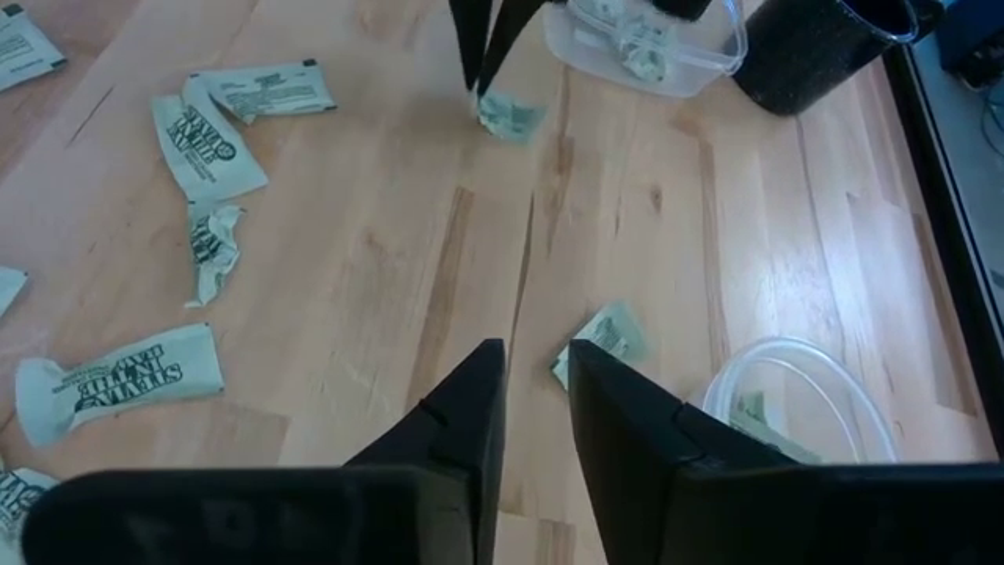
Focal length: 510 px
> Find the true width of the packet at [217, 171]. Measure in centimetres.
Somewhere near 3.2 centimeters.
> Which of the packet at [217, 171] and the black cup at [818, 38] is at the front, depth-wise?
Going with the packet.
